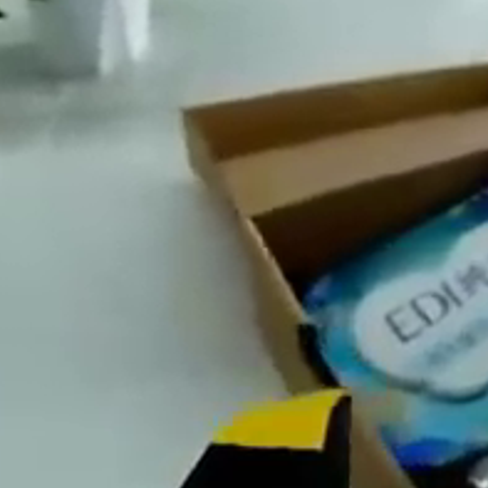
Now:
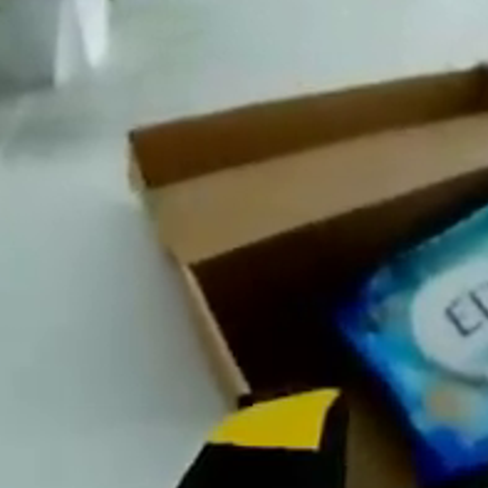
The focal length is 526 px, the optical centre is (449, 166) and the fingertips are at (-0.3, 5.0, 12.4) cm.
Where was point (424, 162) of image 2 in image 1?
[455, 142]
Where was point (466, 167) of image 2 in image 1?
out of view
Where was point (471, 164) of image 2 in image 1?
out of view
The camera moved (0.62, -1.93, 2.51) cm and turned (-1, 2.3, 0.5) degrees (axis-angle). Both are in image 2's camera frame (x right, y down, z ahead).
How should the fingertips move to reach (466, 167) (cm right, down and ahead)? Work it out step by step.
In image 1: out of view, so can't triangulate
Depth ≈ 27.0 cm
Right of the camera = (x - centre x) × depth / focal length = (466 - 449) × 27.0 / 526 = 0.9 cm
Down from the camera = (y - centre y) × depth / focal length = (167 - 166) × 27.0 / 526 = 0.1 cm
From the fingertips = (right, down, depth) - fingertips = (0.9, 0.1, 27.0) - (-0.3, 5.0, 12.4) = (1.2, -4.9, 14.6) cm
If I closed now, would that point be between the fingertips? no
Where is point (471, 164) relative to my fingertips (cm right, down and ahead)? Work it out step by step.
In image 1: out of view, so can't triangulate
Depth ≈ 27.2 cm
Right of the camera = (x - centre x) × depth / focal length = (471 - 449) × 27.2 / 526 = 1.1 cm
Down from the camera = (y - centre y) × depth / focal length = (164 - 166) × 27.2 / 526 = -0.1 cm
From the fingertips = (right, down, depth) - fingertips = (1.1, -0.1, 27.2) - (-0.3, 5.0, 12.4) = (1.4, -5.1, 14.8) cm
If I closed now, would that point be between the fingertips? no
